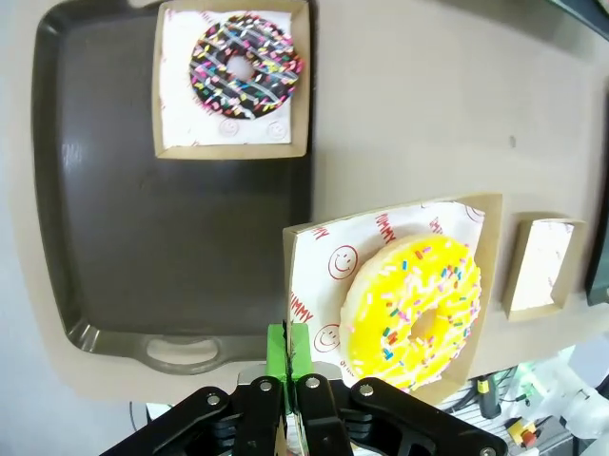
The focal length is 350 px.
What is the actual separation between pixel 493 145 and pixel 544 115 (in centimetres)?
10.3

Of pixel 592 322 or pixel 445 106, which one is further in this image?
pixel 592 322

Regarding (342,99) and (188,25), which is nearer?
(188,25)

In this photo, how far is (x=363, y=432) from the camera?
9.3cm

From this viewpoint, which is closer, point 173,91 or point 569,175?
point 173,91

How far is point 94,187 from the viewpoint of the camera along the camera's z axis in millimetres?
305

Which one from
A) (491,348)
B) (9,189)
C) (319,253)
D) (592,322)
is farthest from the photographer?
(592,322)

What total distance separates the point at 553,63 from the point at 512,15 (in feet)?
0.29

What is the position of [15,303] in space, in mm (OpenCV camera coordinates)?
(-375, 93, 328)

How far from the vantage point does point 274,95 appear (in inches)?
10.59

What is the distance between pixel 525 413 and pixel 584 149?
27.65 inches

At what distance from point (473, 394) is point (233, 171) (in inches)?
29.03

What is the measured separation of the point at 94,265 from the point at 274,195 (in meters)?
0.21

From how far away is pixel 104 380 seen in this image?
373mm

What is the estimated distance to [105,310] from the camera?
13.55 inches

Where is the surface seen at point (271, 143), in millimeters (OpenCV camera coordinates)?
(-30, -82, 310)

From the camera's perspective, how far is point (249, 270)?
35.2cm

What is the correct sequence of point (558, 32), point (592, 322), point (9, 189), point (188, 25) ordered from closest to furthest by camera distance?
point (188, 25) < point (9, 189) < point (558, 32) < point (592, 322)

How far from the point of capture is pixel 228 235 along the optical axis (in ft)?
1.11

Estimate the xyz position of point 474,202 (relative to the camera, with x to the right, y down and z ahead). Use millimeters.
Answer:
(92, -16, 169)

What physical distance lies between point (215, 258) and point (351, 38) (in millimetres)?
262

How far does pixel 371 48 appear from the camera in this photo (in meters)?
0.31

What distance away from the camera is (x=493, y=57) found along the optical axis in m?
0.32
